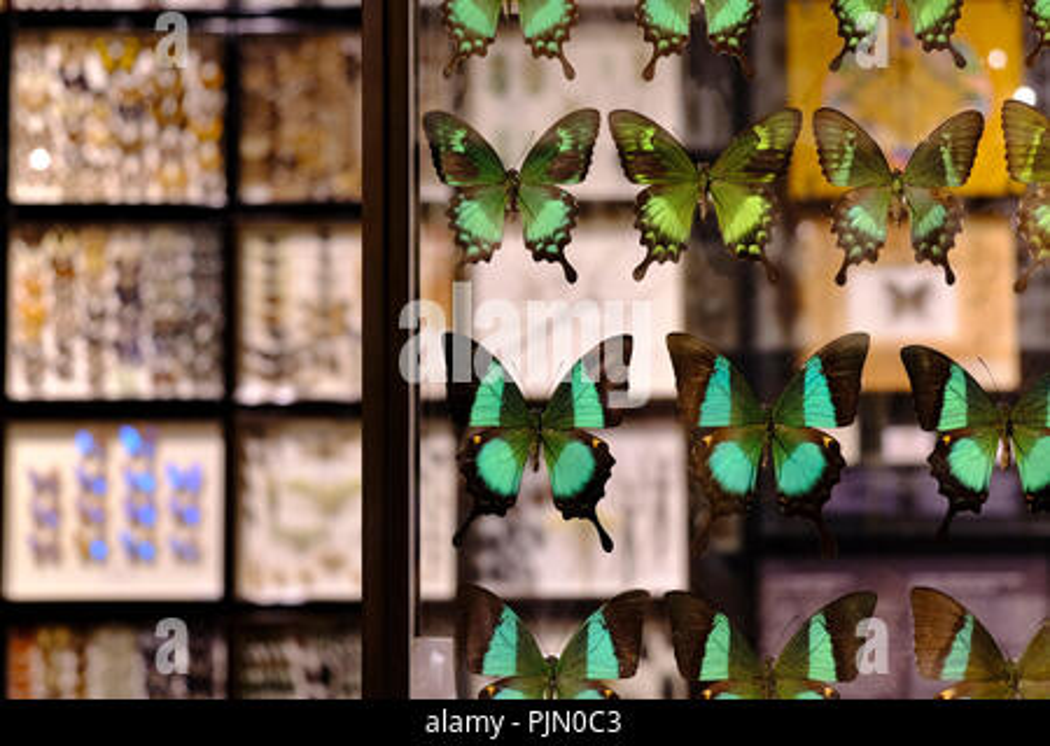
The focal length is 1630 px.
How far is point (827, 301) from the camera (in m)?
0.80
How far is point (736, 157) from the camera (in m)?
0.79
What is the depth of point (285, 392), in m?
1.16
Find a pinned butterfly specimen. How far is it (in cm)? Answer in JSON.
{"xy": [768, 430], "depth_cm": 78.4}
